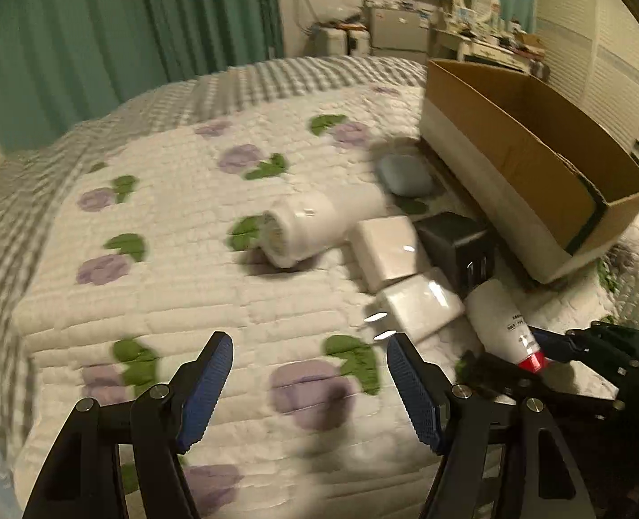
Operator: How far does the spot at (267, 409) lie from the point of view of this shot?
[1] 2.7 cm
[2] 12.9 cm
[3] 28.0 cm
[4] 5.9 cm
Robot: 2
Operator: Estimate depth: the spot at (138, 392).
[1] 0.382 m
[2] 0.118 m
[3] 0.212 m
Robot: 2
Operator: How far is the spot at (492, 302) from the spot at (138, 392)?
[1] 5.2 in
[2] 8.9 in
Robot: 2
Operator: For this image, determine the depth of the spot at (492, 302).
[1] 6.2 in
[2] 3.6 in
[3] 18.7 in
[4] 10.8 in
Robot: 1
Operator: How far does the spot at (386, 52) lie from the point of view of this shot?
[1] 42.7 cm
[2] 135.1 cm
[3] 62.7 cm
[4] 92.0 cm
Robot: 2
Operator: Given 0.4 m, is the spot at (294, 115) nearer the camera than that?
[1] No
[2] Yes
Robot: 2
